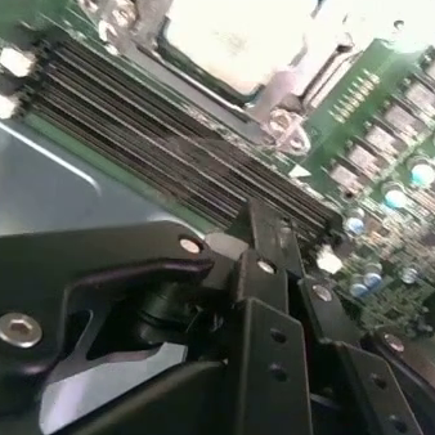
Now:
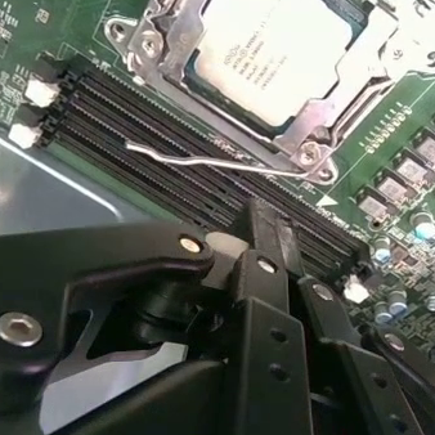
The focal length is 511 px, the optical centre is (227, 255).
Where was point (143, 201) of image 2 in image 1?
[121, 173]
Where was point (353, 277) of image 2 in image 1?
[326, 247]
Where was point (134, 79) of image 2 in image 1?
[108, 49]
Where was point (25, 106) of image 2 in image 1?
[2, 76]
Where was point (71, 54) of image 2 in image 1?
[46, 25]
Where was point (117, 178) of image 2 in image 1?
[95, 150]
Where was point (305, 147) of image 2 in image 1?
[276, 116]
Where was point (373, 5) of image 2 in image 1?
out of view
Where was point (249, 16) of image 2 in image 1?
out of view
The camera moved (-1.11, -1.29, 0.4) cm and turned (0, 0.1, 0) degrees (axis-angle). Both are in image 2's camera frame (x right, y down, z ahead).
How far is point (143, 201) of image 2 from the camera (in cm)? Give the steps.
Match in image 1: (121, 173)
Lens distortion: small
With the camera's turn undone = (121, 173) rotated by (0, -0.1, 0) degrees = (120, 173)
Disparity in y = 173 - 201 = -28 px
Pixels from centre = 173 - 255 = -82 px
Depth = (focal length * move down - pixels from centre * move ahead) / disparity = (511 * (-1.29) - (-82) * 0.4) / (-28) = (-659.19 - (-32.8)) / (-28) = -626.39 / (-28) = 22.4 cm
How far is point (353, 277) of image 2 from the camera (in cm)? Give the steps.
Match in image 1: (326, 247)
Lens distortion: small
With the camera's turn undone = (326, 247) rotated by (0, -0.1, 0) degrees = (325, 247)
Disparity in y = 247 - 277 = -30 px
Pixels from centre = 247 - 255 = -8 px
Depth = (focal length * move down - pixels from centre * move ahead) / disparity = (511 * (-1.29) - (-8) * 0.4) / (-30) = (-659.19 - (-3.2)) / (-30) = -655.99 / (-30) = 21.9 cm
